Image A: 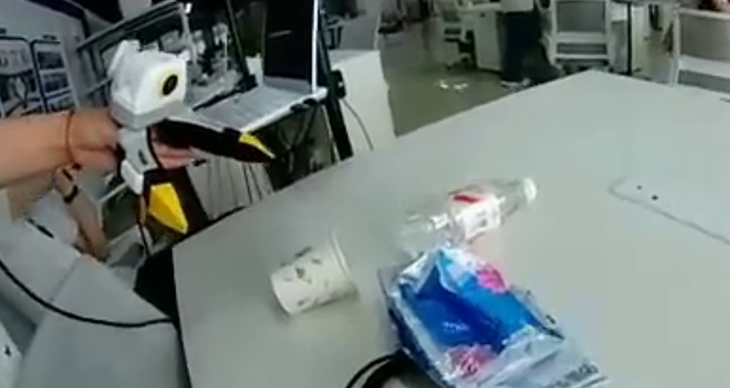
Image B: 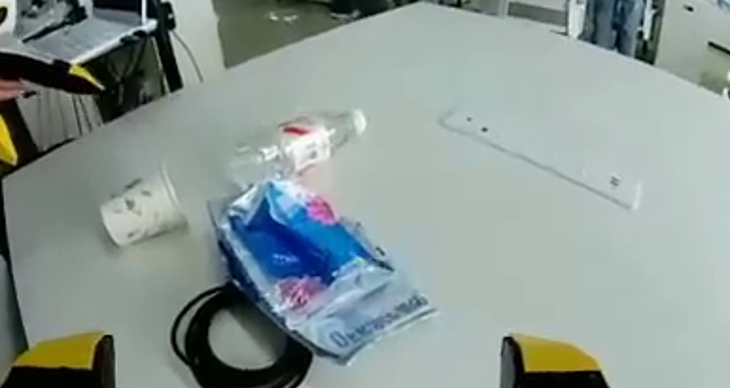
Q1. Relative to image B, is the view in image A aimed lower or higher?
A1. higher

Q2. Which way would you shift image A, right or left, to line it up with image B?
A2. left

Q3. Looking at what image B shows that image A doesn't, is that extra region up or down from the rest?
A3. down

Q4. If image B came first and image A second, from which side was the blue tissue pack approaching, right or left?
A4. left

